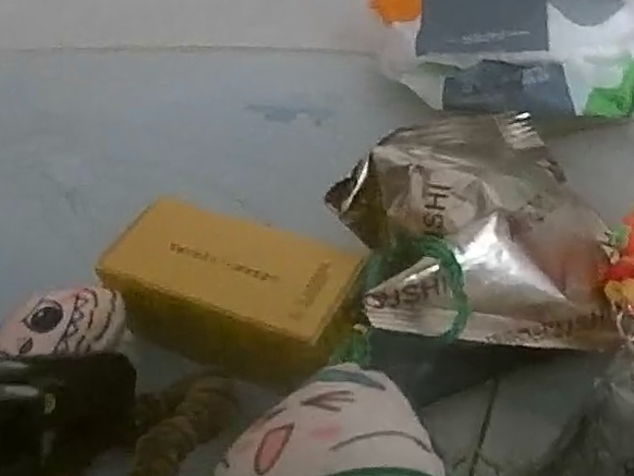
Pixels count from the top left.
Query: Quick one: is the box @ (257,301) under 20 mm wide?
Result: No
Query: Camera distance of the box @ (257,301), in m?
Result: 0.204 m
